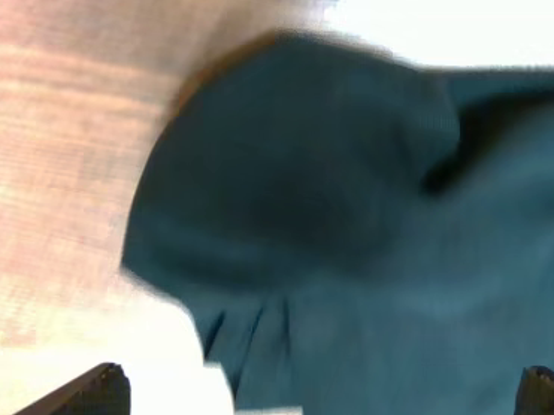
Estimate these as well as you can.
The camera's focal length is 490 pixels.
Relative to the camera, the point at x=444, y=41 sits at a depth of 19.1 cm.
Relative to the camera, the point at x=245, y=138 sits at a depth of 20.4 cm.
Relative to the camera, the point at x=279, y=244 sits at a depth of 21.6 cm.
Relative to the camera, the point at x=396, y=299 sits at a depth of 23.1 cm.
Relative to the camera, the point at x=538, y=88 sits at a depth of 19.4 cm.
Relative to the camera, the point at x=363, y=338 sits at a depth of 24.2 cm.
